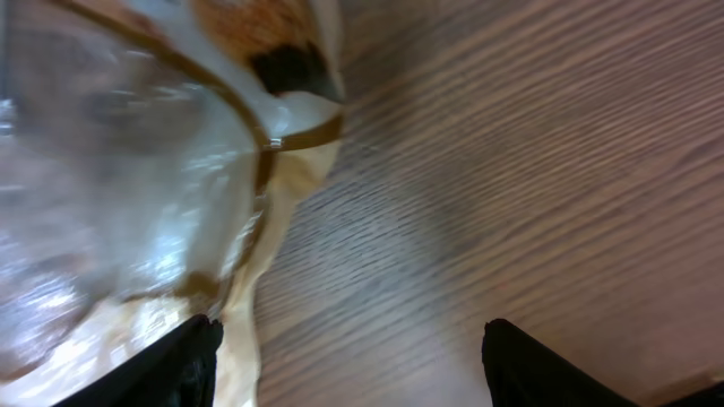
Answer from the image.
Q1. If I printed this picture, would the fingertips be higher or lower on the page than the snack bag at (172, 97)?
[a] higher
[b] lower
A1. b

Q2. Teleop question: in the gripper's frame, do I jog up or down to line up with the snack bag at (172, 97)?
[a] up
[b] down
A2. a

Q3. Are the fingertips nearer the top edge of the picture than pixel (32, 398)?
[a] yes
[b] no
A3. a

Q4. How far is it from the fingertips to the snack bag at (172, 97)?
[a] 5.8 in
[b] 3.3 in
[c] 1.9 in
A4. b

